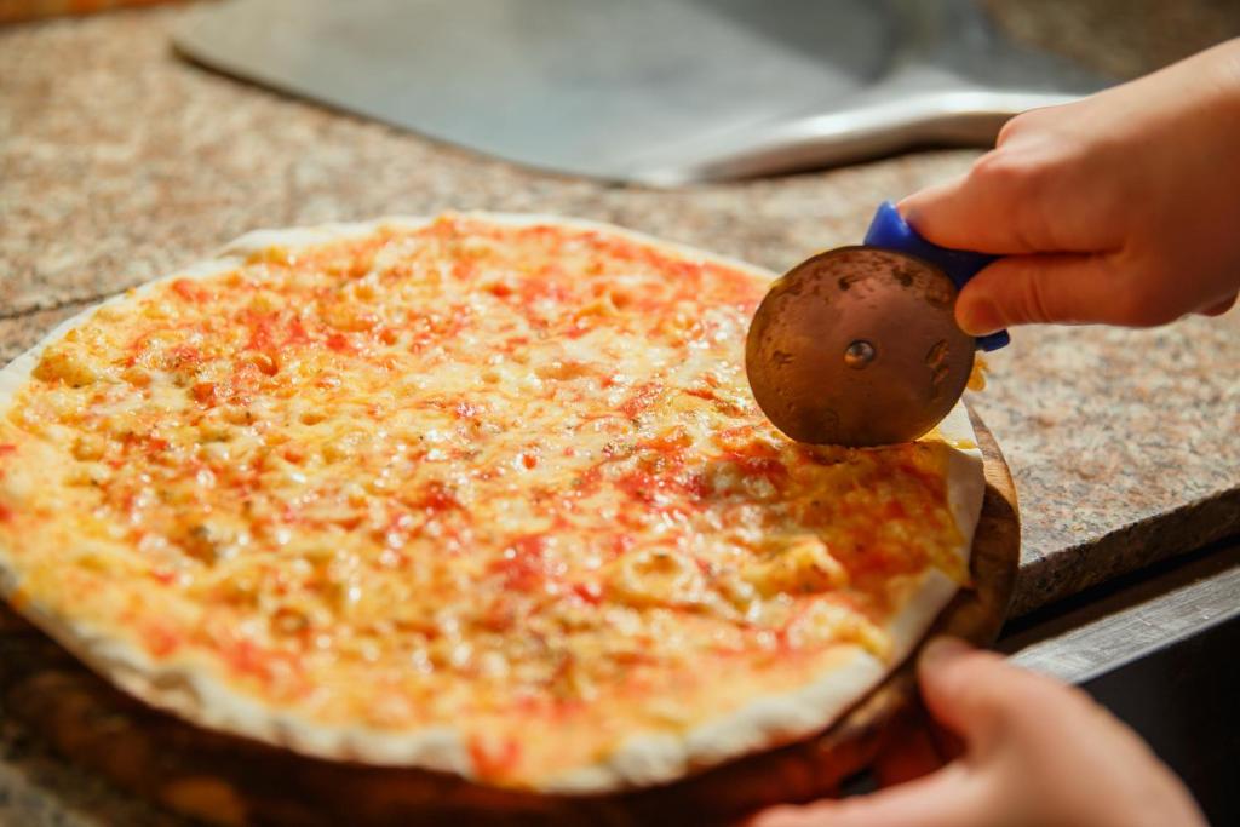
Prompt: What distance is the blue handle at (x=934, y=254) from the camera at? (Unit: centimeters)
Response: About 53.7 centimeters from the camera.

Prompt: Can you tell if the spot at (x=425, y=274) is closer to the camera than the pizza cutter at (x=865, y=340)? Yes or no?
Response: no

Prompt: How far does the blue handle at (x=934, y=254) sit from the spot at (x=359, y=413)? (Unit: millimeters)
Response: Estimated: 178 millimeters.

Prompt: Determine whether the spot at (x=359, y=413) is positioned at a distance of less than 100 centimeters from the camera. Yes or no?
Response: yes

